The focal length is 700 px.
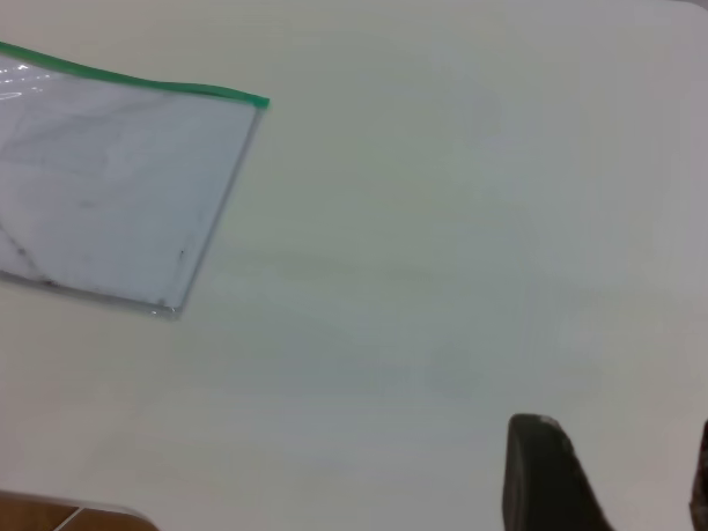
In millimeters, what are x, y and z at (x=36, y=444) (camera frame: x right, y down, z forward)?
(-214, 121, 477)

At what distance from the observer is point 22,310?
1.720 feet

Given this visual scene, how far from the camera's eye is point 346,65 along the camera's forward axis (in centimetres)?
65.0

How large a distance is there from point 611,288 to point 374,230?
0.186 m

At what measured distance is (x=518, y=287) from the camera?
0.539 metres

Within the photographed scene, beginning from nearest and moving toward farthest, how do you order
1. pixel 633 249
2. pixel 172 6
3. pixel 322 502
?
pixel 322 502 < pixel 633 249 < pixel 172 6

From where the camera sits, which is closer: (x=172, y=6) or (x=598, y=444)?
(x=598, y=444)

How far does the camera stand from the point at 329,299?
532 millimetres

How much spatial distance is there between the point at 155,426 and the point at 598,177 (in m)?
0.398

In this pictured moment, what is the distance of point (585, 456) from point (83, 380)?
0.350 m

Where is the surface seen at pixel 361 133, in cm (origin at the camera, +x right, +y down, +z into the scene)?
(0.6, -11.4, 60.9)

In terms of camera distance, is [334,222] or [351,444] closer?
[351,444]

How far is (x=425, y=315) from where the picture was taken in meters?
0.526

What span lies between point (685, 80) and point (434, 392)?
0.382m

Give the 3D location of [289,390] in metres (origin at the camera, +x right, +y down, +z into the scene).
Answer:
(-0.045, 0.089, 0.497)

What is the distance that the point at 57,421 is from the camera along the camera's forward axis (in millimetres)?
485

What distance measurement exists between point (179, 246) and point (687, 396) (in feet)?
1.269

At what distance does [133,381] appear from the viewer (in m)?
0.499

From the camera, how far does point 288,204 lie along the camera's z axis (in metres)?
0.572

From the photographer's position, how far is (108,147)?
59.7 cm

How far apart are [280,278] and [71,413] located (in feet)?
0.573

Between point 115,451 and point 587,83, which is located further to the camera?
point 587,83

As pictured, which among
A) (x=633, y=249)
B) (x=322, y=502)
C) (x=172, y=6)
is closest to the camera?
(x=322, y=502)
